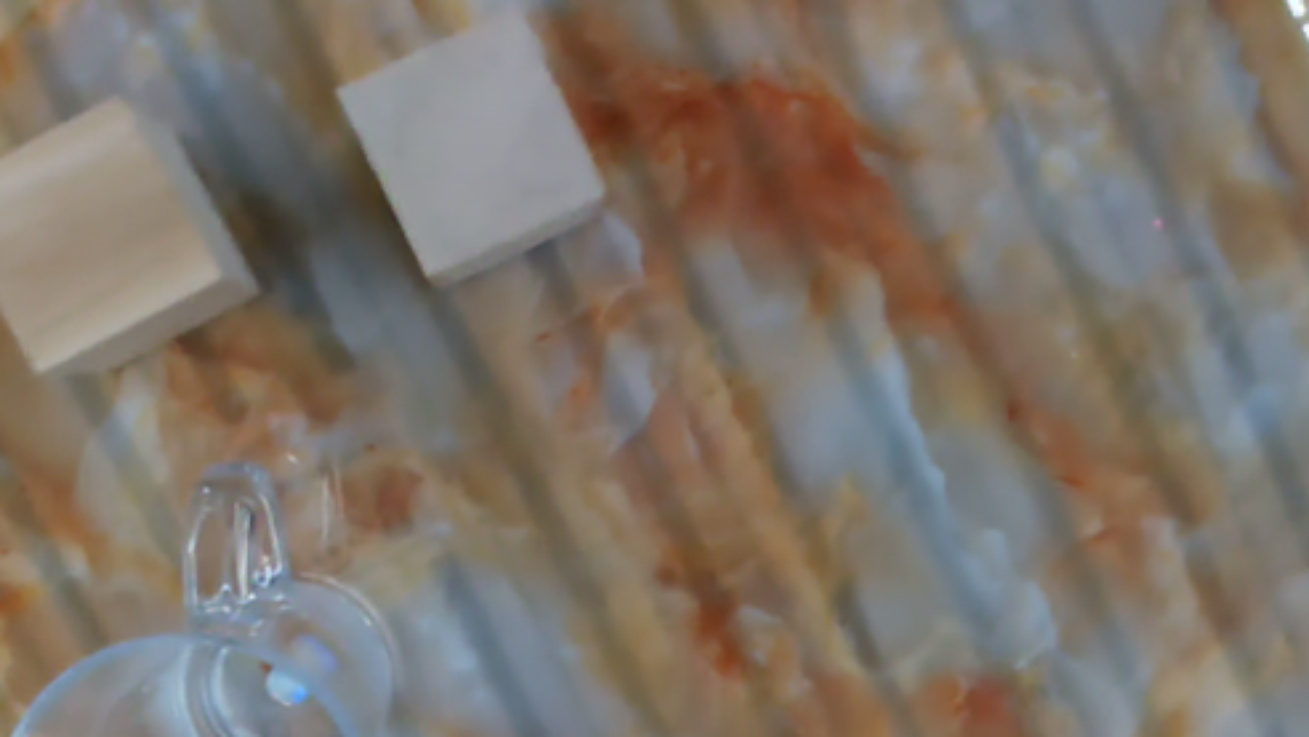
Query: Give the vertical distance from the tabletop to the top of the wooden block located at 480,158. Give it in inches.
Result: 2.4
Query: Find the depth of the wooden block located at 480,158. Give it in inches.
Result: 13.8
